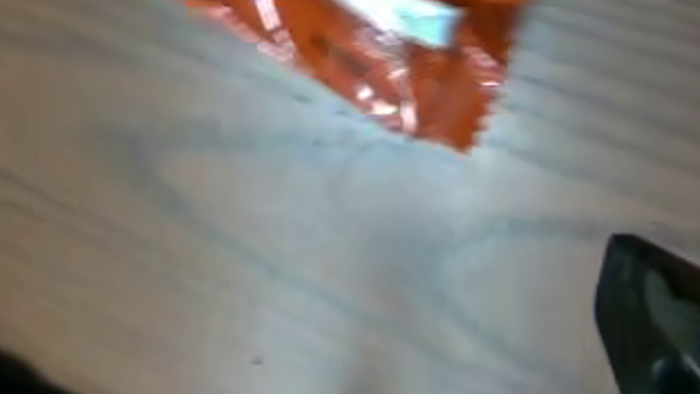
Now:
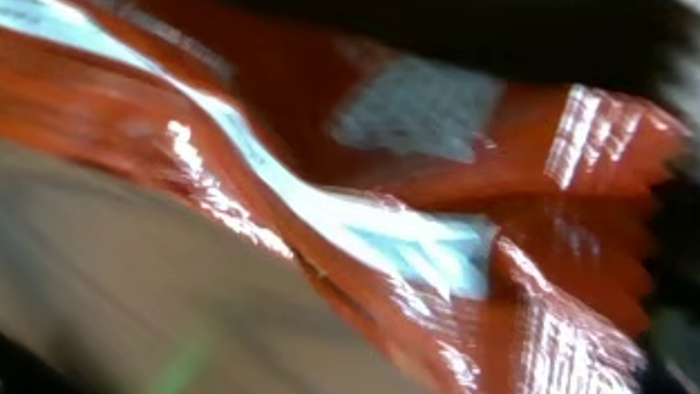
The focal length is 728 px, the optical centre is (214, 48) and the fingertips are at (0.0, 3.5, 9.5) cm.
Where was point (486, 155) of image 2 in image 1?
out of view
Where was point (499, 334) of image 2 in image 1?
[447, 74]
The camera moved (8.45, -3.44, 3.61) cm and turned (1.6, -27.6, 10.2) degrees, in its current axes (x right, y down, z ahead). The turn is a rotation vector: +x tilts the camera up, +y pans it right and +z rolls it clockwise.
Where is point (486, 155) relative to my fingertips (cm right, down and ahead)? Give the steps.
Same point in image 1: out of view, so can't triangulate
Depth ≈ 8.6 cm
Right of the camera = (x - centre x) · depth / focal length = (486 - 214) · 8.6 / 728 = 3.2 cm
Down from the camera = (y - centre y) · depth / focal length = (155 - 48) · 8.6 / 728 = 1.3 cm
From the fingertips = (right, down, depth) - fingertips = (3.2, 1.3, 8.6) - (0.0, 3.5, 9.5) = (3.2, -2.2, -0.9) cm
Is that point where the fingertips would close? no
